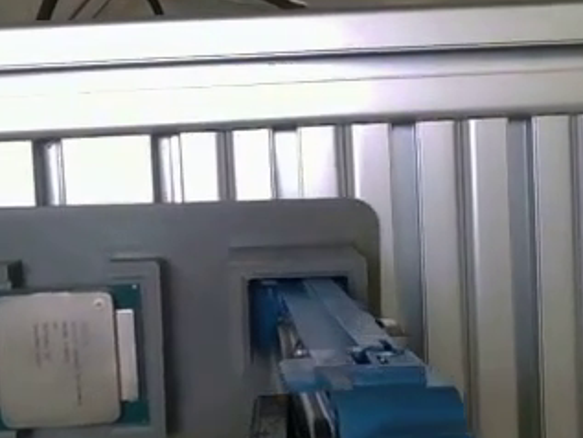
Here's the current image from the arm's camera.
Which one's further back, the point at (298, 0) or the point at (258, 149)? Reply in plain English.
Between the point at (258, 149) and the point at (298, 0), the one that lies farther from the camera is the point at (298, 0).

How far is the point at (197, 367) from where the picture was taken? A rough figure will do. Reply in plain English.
The depth of the point at (197, 367) is 10 inches.

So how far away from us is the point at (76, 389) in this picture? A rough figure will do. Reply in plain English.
The picture puts the point at (76, 389) at a depth of 9 inches.

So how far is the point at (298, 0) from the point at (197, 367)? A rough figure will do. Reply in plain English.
The point at (298, 0) and the point at (197, 367) sit about 37 inches from each other.

